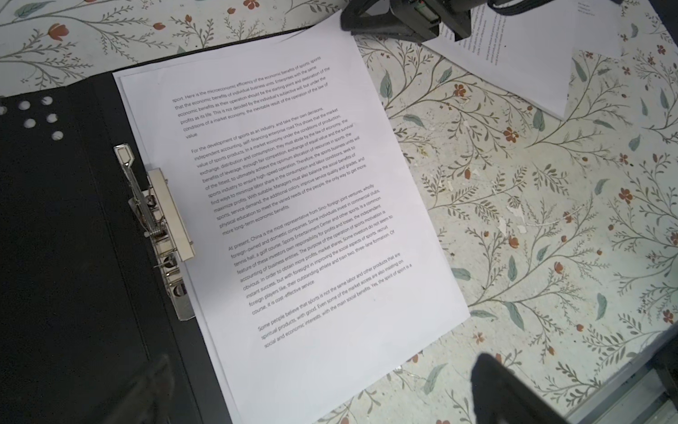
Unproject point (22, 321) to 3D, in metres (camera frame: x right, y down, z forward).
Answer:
(-0.218, 0.070, 0.198)

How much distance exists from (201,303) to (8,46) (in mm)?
255

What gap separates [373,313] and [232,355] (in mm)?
119

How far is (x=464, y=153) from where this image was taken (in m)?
0.334

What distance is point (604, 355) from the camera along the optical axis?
0.331 metres

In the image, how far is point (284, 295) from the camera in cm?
25.1

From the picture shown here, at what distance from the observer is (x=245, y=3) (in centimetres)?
29.5

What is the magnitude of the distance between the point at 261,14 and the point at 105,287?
0.887 ft

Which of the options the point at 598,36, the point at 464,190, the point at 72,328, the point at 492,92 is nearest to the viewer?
the point at 72,328

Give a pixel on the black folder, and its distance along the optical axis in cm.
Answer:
(4, 232), 20.3 cm

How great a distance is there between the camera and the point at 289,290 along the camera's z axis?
0.253m

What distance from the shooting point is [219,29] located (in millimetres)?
282

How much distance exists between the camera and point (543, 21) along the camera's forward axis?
413mm

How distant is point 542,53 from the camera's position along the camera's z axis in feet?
1.313

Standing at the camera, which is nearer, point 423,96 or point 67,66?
point 67,66

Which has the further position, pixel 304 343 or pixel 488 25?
pixel 488 25

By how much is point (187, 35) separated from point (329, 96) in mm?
145

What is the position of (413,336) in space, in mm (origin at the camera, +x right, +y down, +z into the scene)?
(64, 101, 277)
